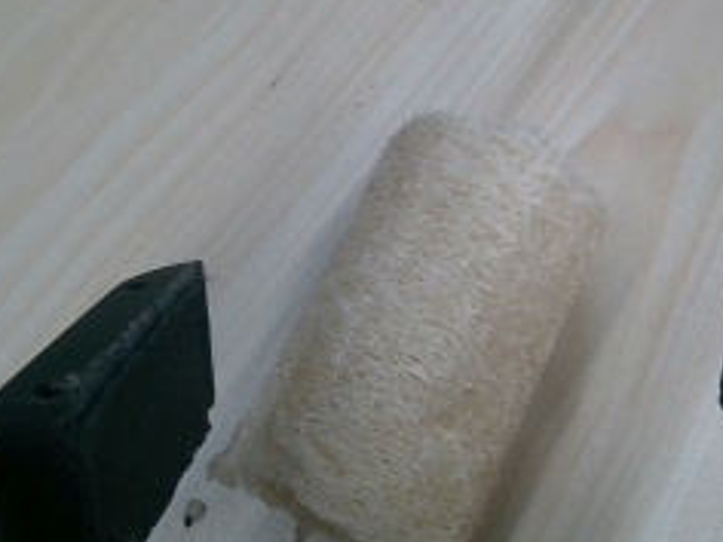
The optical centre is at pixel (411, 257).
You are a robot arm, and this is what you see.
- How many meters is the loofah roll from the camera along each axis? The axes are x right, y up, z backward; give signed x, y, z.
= (0.004, -0.016, -0.113)
